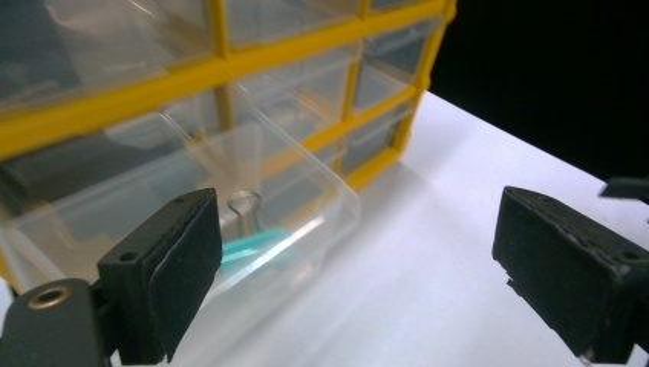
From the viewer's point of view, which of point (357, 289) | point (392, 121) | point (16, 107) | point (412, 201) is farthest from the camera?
point (412, 201)

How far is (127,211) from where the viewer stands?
154 millimetres

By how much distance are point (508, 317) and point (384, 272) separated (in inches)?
5.04

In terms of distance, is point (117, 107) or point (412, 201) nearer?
point (117, 107)

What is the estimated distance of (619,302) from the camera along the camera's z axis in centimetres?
6.2

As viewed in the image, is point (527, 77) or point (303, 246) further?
point (527, 77)

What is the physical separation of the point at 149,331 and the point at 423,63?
0.370 metres

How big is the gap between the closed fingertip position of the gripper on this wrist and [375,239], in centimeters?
27.1

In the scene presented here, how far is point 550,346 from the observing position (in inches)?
12.27

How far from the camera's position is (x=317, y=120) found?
28.7cm

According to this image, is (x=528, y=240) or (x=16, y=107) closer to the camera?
(x=528, y=240)

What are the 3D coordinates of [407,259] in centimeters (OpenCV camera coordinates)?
(9.1, 8.2, 36.2)

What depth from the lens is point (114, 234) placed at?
0.154 meters

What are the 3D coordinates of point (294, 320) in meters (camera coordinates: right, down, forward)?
(-0.027, 0.125, 0.302)

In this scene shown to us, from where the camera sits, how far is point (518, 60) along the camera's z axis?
0.916 m

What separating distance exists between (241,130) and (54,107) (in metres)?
0.079

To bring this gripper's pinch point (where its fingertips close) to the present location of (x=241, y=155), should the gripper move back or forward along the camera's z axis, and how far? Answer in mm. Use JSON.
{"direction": "forward", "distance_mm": 73}

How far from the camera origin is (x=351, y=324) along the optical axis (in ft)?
1.001

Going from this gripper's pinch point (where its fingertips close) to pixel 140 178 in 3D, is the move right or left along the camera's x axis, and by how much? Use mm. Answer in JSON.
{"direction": "left", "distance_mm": 93}

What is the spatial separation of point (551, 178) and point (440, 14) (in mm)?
314

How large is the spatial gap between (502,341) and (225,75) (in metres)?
0.331

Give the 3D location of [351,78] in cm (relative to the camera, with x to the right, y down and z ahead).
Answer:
(2.3, -9.0, 28.2)

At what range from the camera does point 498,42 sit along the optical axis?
933 mm

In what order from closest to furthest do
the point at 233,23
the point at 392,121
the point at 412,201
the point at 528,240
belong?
the point at 528,240 → the point at 233,23 → the point at 392,121 → the point at 412,201

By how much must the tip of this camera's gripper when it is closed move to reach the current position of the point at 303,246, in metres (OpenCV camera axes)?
(-0.018, 0.019, 0.026)

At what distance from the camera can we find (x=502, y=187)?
1.505ft

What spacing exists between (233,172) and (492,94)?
102.4cm
